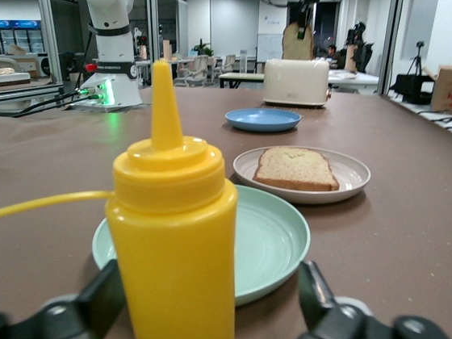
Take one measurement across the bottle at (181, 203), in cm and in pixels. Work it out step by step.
True size ≈ 4.2 cm
Endpoints: (106, 203), (236, 203)
Apparent size = 236 − 106 = 130 px
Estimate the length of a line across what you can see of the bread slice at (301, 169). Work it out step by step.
True size ≈ 10.5 cm
Endpoints: (259, 165), (331, 172)
Apparent size = √((331 − 259)² + (172 − 165)²) = 72 px
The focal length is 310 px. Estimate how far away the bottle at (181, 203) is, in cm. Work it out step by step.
Distance = focal length × true size ÷ apparent size = 310 × 4.2 ÷ 130 = 10.0 cm
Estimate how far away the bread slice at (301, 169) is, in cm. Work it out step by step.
Distance = focal length × true size ÷ apparent size = 310 × 10.5 ÷ 72 = 45.2 cm
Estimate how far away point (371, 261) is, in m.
0.292
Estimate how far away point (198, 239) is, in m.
0.093
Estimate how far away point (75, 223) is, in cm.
34.7
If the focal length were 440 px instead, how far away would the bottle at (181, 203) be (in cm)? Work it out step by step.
Distance = focal length × true size ÷ apparent size = 440 × 4.2 ÷ 130 = 14.2 cm
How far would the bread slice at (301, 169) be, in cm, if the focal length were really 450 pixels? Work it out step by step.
Distance = focal length × true size ÷ apparent size = 450 × 10.5 ÷ 72 = 65.6 cm
